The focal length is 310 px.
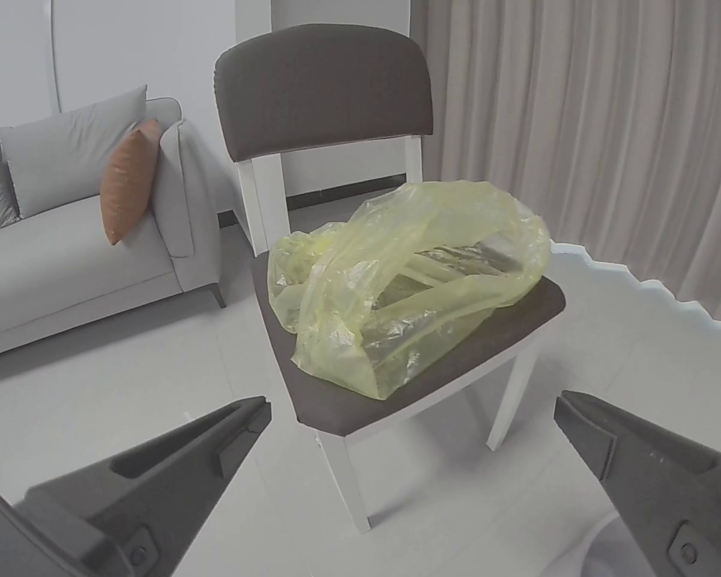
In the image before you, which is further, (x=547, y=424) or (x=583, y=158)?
(x=583, y=158)

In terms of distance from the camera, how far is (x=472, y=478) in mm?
592

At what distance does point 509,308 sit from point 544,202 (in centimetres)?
131.6

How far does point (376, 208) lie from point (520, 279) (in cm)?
19.7

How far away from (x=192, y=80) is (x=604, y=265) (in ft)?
6.987

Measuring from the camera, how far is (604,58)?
2.663 ft

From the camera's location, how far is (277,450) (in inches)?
27.06

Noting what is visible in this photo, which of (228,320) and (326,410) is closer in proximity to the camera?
(326,410)

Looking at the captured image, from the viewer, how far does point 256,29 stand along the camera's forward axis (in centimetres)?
74.9

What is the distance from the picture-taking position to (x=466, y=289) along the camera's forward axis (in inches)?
12.59

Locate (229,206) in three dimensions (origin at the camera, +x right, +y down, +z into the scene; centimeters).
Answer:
(-71.8, -42.4, 161.0)

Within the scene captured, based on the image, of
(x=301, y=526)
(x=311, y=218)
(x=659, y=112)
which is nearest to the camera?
(x=301, y=526)

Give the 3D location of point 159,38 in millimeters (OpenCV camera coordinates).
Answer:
(-974, -1091, 1036)

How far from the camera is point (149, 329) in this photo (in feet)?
3.391

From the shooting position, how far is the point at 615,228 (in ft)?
3.509

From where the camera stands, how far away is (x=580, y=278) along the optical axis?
44.25 inches

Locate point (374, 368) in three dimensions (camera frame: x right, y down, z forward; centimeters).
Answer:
(1.1, 7.1, 27.5)

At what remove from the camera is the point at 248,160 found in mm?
490

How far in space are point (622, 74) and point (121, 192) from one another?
1.759 m

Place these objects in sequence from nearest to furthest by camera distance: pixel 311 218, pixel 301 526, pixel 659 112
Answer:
pixel 301 526 → pixel 659 112 → pixel 311 218

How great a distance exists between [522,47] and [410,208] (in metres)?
1.483

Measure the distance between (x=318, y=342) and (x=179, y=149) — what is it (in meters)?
0.817

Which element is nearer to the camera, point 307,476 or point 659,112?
point 307,476
